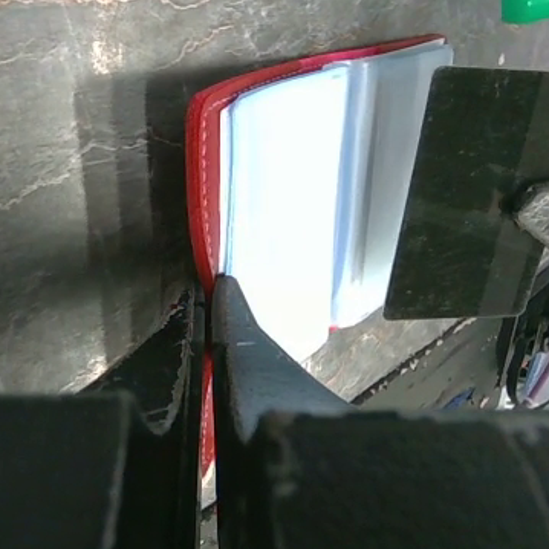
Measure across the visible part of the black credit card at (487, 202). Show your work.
True span ≈ 8.2 cm
Opposite edges: (463, 316), (515, 71)
Span in the image = √((515 − 463)² + (316 − 71)²) = 250 px
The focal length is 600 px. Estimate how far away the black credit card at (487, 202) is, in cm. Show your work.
Depth = focal length × true span / span in the image = 600 × 8.2 / 250 = 19.7 cm
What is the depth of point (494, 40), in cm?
28.1
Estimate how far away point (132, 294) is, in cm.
15.0
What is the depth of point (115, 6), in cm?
12.4
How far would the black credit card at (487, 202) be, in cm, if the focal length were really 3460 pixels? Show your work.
Depth = focal length × true span / span in the image = 3460 × 8.2 / 250 = 113.5 cm
